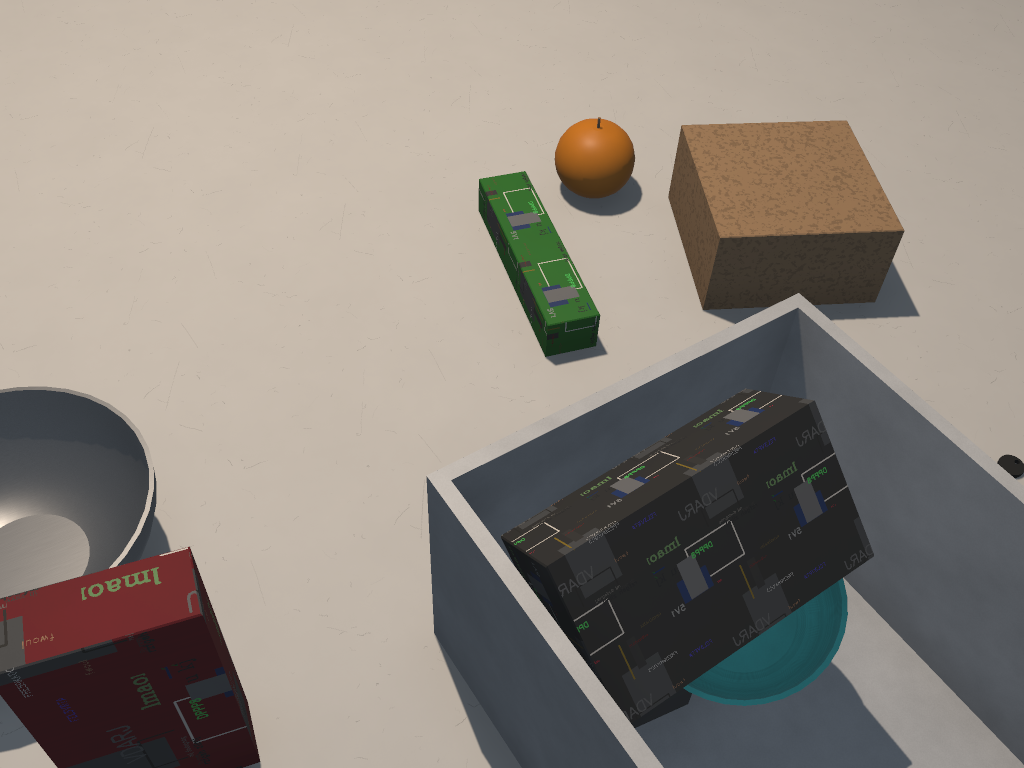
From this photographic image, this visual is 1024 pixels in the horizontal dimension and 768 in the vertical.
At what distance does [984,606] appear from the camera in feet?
1.921

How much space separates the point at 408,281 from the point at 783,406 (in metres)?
0.416

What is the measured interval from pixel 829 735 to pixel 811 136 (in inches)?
19.92

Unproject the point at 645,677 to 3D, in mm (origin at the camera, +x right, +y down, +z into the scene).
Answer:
(65, 143, 504)

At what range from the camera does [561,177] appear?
929mm

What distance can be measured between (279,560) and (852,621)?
0.377m

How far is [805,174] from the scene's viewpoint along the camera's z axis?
853 millimetres

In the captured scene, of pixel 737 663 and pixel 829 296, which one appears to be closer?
pixel 737 663

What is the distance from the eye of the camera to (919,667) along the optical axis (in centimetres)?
65.0

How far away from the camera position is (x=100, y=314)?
2.730 ft

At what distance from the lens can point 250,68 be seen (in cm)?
107.1

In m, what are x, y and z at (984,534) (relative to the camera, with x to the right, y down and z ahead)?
(0.257, 0.082, 0.563)

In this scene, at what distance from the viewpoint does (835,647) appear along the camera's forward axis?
0.565 meters

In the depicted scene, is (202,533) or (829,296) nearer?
(202,533)

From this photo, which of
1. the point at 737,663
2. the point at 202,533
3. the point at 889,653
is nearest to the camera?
the point at 737,663

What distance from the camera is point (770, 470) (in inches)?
20.43

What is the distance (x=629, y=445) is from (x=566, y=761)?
0.185m

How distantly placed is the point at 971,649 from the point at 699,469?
23.6 cm

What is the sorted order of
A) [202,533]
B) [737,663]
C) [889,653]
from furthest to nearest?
[202,533]
[889,653]
[737,663]

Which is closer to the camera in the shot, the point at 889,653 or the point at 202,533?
the point at 889,653

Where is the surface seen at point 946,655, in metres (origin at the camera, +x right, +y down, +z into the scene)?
(0.265, 0.166, 0.631)

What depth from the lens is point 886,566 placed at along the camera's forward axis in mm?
647

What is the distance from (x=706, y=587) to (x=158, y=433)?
0.434m
